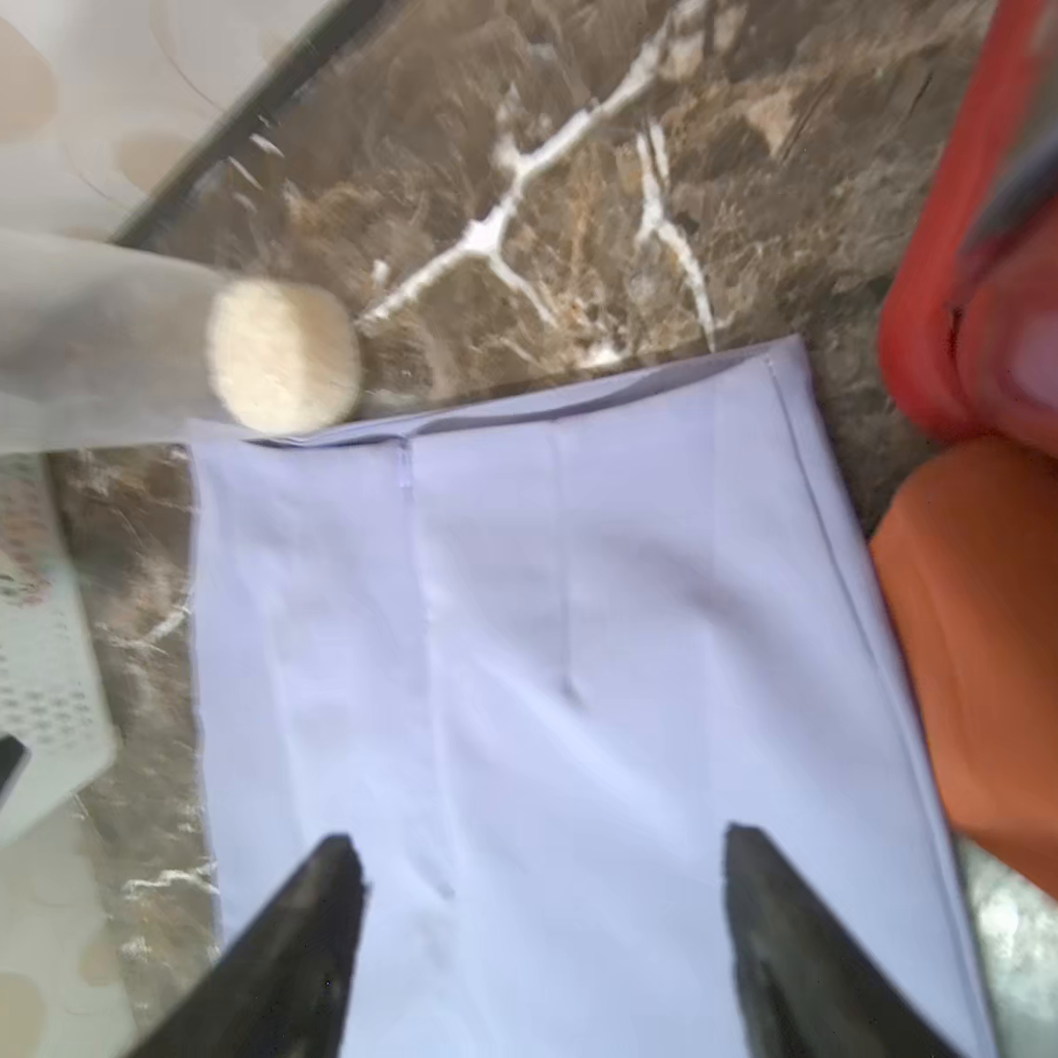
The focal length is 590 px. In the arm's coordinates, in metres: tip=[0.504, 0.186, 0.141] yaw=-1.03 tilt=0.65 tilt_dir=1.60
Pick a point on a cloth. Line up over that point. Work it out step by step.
Cloth: pixel (541, 641)
Where the gripper would land: (743, 642)
Offset right in the picture: about -0.079 m
Offset up in the picture: about -0.015 m
Picture right, in the arm's axes = (cos(yaw), sin(yaw)) = (cos(-1.03), sin(-1.03)) = (0.515, -0.857)
Picture up, in the arm's axes = (-sin(yaw), cos(yaw)) = (0.857, 0.515)
Move = offset right * picture right + offset up * picture up = -0.079 * (0.515, -0.857) + (-0.015) * (0.857, 0.515) = (-0.054, 0.060) m
New position = tip + move = (0.504, 0.186) + (-0.054, 0.060) = (0.450, 0.246) m
Distance to move = sqrt((-0.054)^2 + 0.060^2) = 0.081 m
Lined up already (within 0.02 m)? 0.081 >= 0.02, so no
